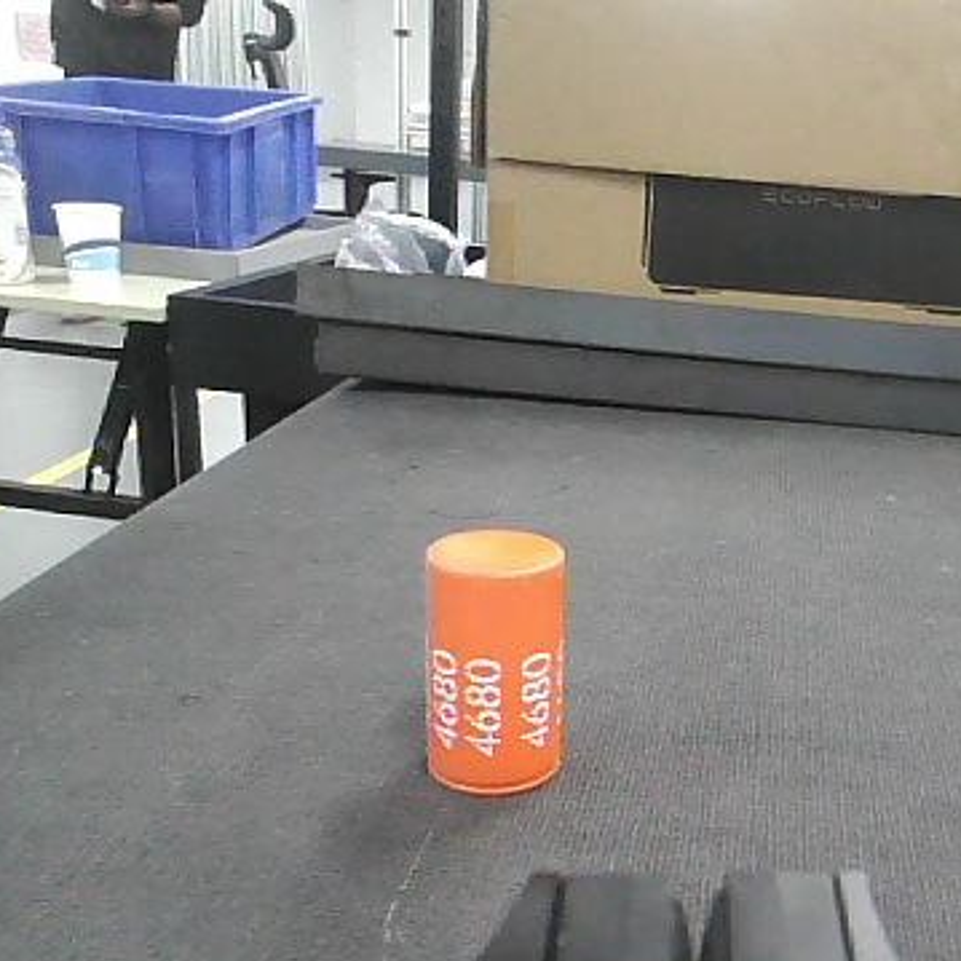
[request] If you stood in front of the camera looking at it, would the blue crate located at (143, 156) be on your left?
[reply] no
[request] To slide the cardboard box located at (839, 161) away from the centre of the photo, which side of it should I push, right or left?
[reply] left
